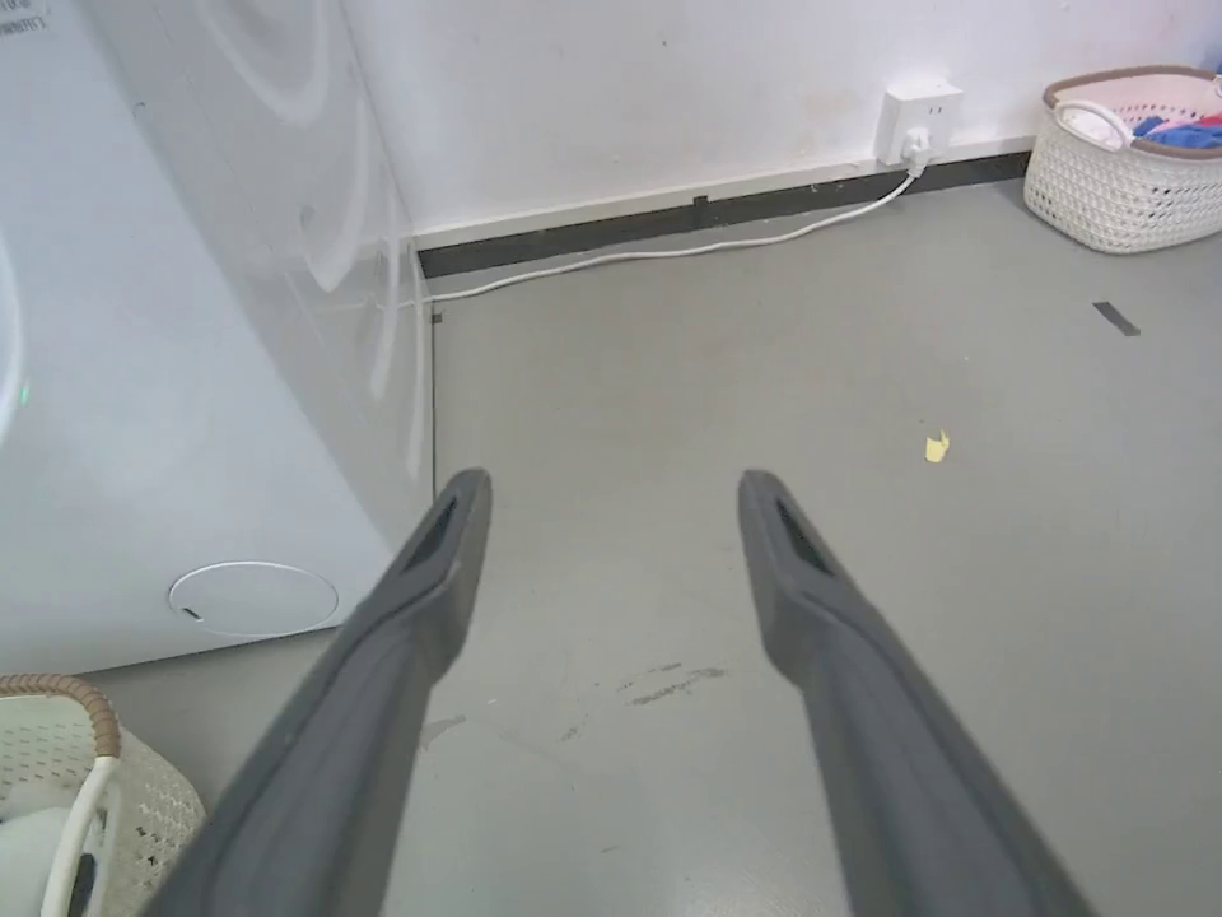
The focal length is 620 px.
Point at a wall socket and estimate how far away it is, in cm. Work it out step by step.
Pixel: (920, 99)
Edges: (880, 117), (952, 127)
Apparent size = √((952 - 880)² + (127 - 117)²) = 73 px
Actual size ≈ 9.9 cm
Distance = focal length × actual size / apparent size = 620 × 9.9 / 73 = 84.1 cm
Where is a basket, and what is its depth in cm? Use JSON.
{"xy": [1136, 195], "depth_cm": 71.5}
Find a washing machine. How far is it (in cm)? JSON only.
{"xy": [111, 310], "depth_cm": 26.8}
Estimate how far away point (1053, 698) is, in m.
0.454
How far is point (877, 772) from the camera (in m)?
0.064
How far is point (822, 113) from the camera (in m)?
0.803
